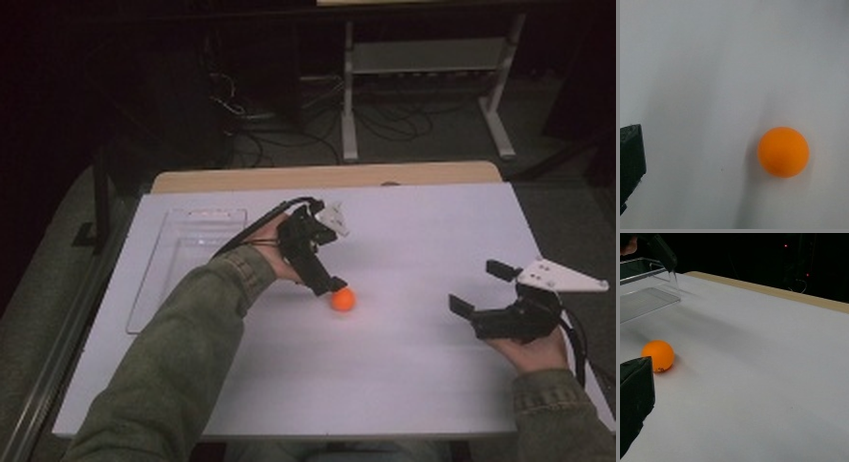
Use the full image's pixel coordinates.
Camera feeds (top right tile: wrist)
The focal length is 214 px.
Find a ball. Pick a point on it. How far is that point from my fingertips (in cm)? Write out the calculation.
Where the fingertips would meet: pixel (748, 132), depth ~ 11.4 cm
Ball: pixel (783, 151), depth ~ 15.7 cm
Ahead = object depth - fingertip depth = 15.7 - 11.4 = 4.3 cm
Right of the fingertips ~ 3.0 cm
Down from the fingertips ~ 1.7 cm
Total distance = sqrt(ahead**2 + right**2 + down**2) = sqrt(4.3**2 + 3.0**2 + 1.7**2) = 5.5 cm
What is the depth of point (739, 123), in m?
0.207
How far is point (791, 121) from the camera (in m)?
0.200
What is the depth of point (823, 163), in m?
0.186
